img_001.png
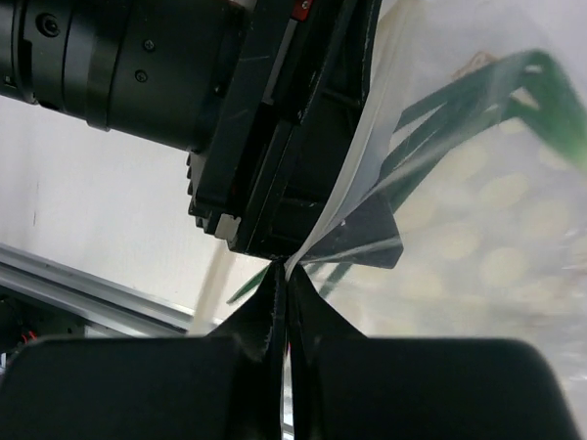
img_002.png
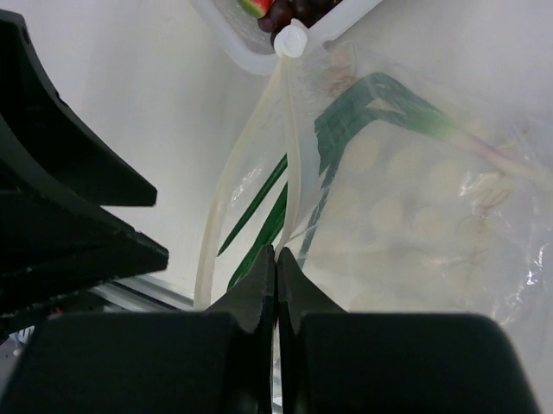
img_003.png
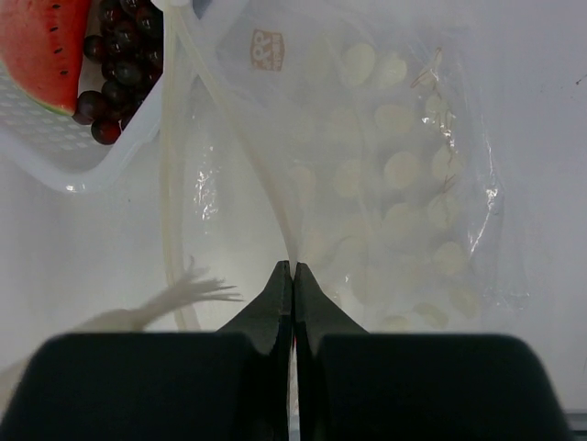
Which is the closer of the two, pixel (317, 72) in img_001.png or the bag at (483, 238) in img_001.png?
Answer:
pixel (317, 72) in img_001.png
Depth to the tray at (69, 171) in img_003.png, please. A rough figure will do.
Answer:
approx. 9 inches
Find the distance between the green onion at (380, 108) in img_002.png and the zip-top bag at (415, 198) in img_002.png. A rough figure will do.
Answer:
approx. 3 inches
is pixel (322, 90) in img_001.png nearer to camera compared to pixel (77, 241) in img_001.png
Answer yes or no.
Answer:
yes
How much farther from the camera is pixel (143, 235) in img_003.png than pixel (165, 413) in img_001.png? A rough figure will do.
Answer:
12 inches
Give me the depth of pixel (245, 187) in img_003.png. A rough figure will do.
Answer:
approx. 13 inches
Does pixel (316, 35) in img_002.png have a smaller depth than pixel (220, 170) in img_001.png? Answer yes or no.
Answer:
no
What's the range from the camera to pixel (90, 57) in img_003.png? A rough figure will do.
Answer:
approx. 11 inches
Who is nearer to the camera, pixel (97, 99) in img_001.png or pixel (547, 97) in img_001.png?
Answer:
pixel (97, 99) in img_001.png
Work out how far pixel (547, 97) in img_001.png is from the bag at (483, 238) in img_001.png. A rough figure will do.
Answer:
approx. 4 inches
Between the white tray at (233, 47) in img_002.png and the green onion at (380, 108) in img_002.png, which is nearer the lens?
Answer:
the white tray
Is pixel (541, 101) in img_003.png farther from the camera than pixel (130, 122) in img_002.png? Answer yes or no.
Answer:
no
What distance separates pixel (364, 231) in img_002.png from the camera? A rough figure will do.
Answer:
approx. 12 inches
